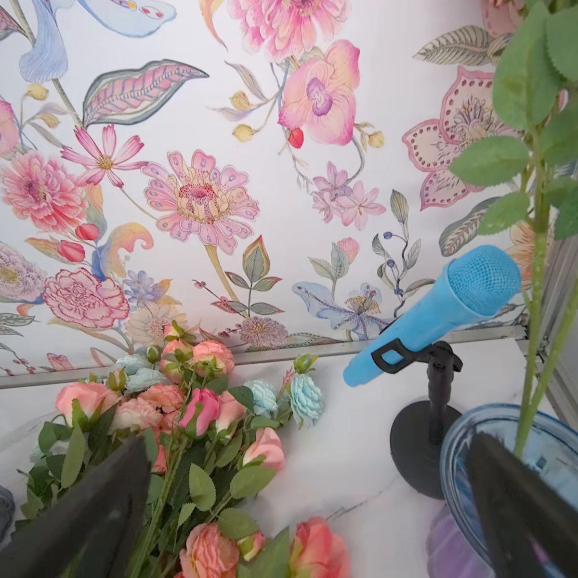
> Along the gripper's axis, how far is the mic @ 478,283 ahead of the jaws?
143mm
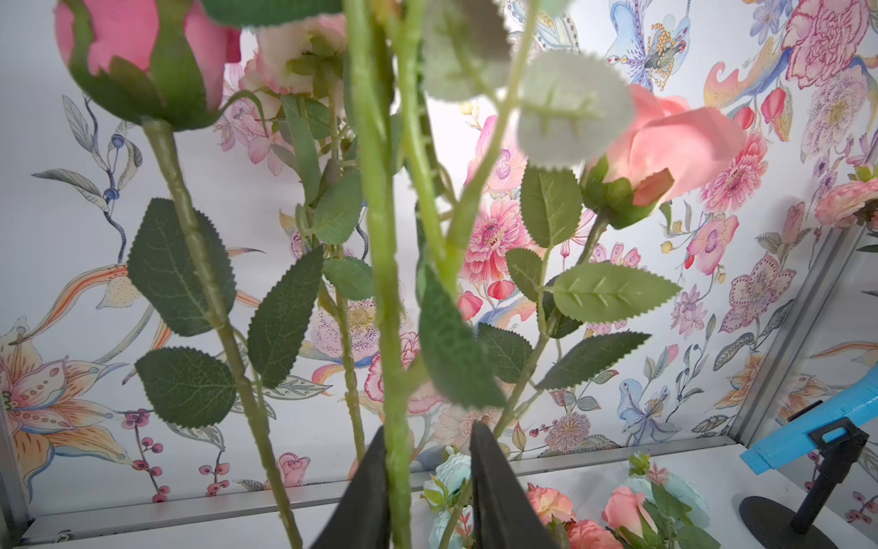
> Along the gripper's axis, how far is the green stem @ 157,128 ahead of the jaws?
49mm
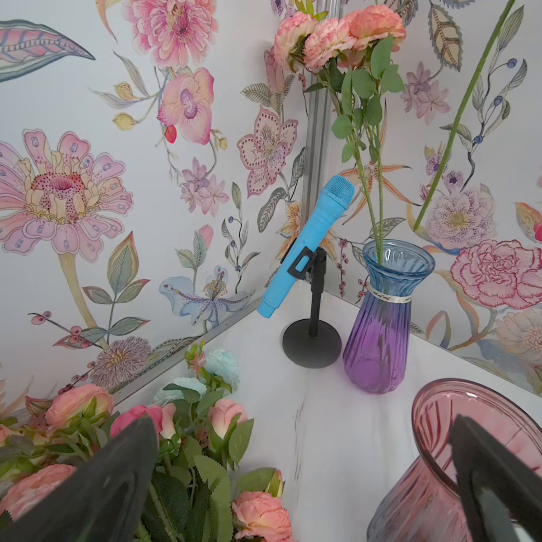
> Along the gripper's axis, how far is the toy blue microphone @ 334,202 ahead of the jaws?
367mm
